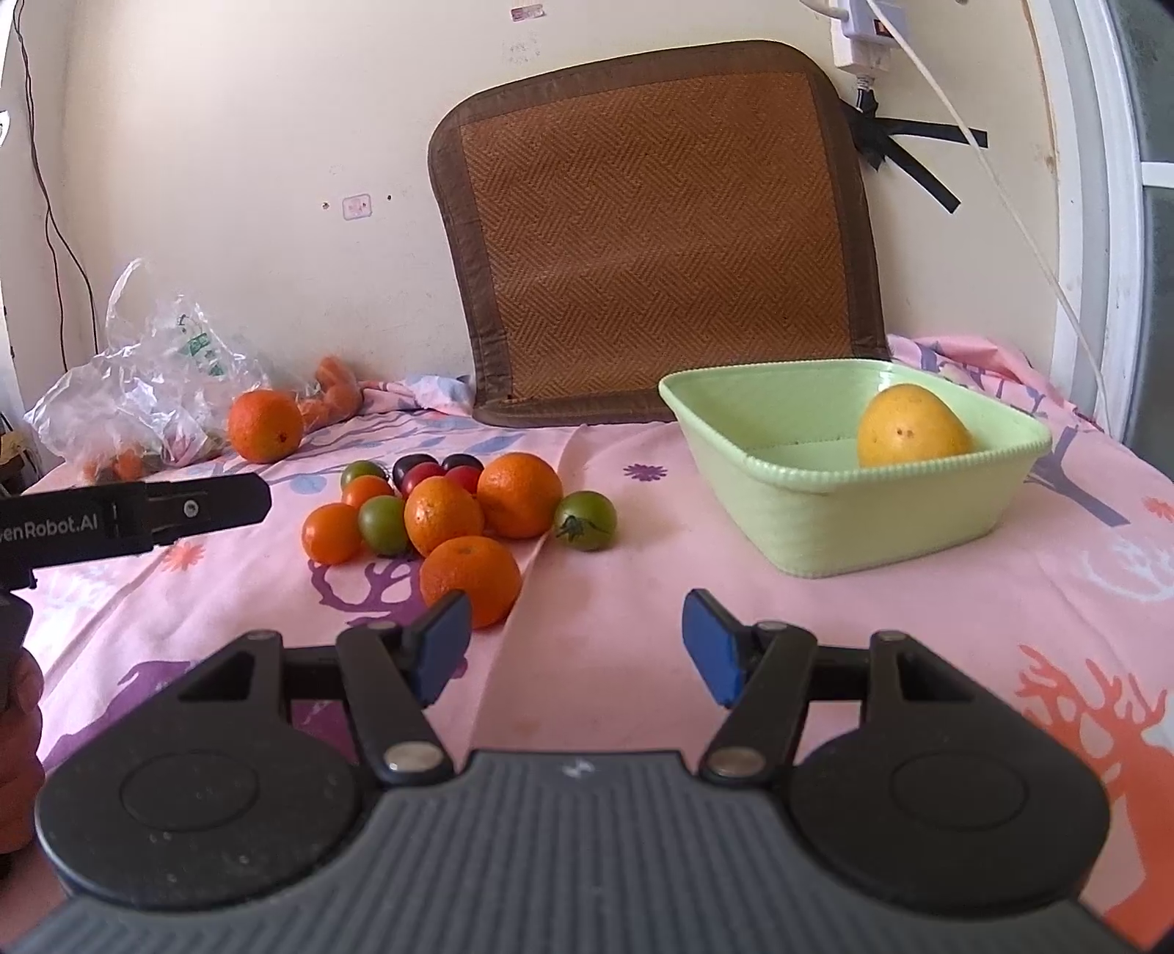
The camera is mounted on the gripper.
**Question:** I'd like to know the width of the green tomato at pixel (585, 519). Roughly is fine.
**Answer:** 28 mm.

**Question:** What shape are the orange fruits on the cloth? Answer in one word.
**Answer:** Round

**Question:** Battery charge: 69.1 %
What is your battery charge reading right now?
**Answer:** My battery charge is at 69.1 %.

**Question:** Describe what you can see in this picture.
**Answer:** A gripper faces a pink patterned cloth with a pile of small colourful fruits, a light green basin holding a yellow fruit, a clear plastic bag and a brown woven mat leaning against the wall.

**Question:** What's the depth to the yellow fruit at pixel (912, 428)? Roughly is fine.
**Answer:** 205 mm.

